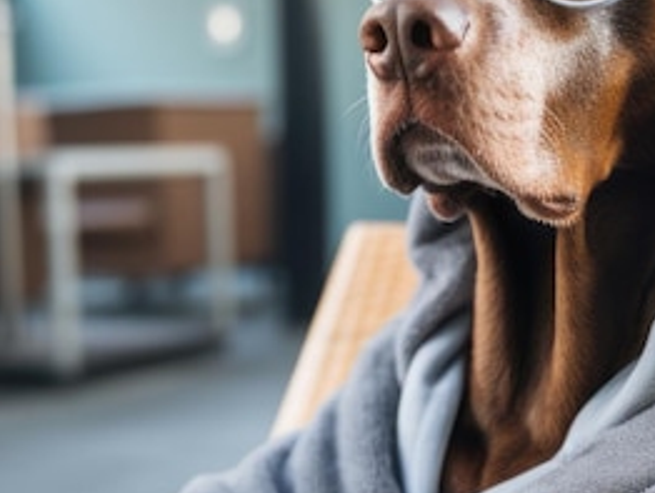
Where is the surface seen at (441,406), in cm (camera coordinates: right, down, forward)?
(9, 13, 113)

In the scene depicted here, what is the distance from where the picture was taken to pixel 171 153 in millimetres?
5652

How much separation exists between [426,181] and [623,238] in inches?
6.6

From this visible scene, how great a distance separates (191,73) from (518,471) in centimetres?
815

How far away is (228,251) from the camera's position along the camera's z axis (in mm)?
6537

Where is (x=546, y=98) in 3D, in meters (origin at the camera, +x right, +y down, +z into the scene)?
(0.15, -0.10, 0.96)

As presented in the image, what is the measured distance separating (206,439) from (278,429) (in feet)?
8.16

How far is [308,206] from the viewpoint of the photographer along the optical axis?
20.0 feet

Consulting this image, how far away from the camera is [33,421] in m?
4.31

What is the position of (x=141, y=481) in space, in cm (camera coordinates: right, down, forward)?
(-45, 56, 343)

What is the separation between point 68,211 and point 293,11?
5.35 feet

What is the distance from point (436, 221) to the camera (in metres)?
1.22

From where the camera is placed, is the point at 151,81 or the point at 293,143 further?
the point at 151,81

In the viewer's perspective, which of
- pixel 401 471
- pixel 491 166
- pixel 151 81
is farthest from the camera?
pixel 151 81

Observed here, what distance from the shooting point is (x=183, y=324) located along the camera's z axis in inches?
259

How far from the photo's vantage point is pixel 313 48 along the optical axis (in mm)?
6188

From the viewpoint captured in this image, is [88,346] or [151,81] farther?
[151,81]

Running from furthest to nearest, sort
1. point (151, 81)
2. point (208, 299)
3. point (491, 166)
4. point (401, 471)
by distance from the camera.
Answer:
point (151, 81) → point (208, 299) → point (401, 471) → point (491, 166)

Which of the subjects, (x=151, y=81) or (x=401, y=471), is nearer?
(x=401, y=471)

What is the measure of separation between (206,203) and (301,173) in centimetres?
78

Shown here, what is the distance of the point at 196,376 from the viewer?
511 cm

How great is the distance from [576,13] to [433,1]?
0.12m

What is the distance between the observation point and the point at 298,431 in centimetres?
128
